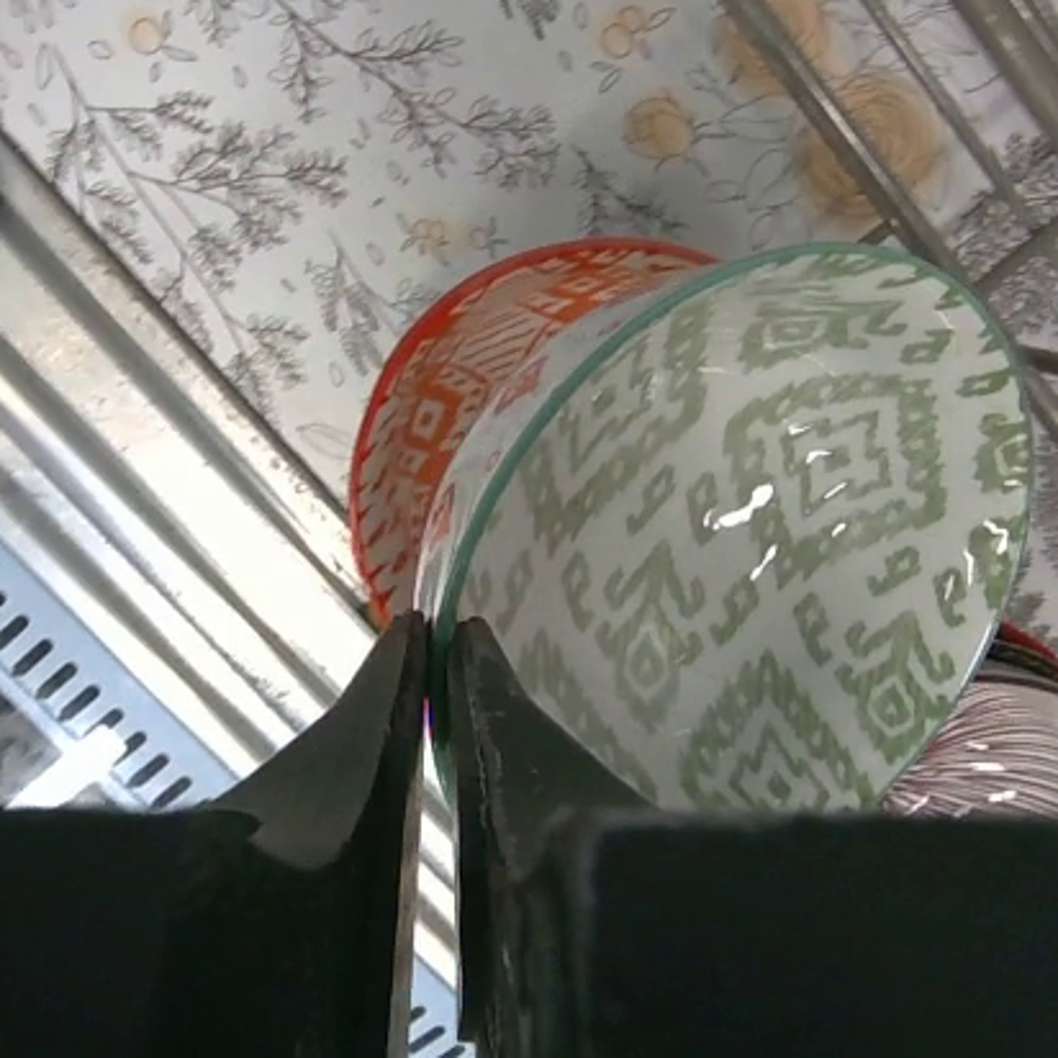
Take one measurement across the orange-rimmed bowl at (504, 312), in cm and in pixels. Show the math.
Real span ≈ 8.5 cm
Edge pixels: (352, 533), (608, 240)
Span in the image = √((608 - 352)² + (533 - 240)²) = 389 px
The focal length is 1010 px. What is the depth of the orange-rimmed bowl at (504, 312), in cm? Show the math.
Distance from the camera = focal length · real span / span in the image = 1010 · 8.5 / 389 = 22.1 cm
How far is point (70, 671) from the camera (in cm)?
33.2
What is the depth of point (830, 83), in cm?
27.4
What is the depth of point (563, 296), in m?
0.193
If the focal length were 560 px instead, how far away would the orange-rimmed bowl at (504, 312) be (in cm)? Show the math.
Distance from the camera = focal length · real span / span in the image = 560 · 8.5 / 389 = 12.2 cm
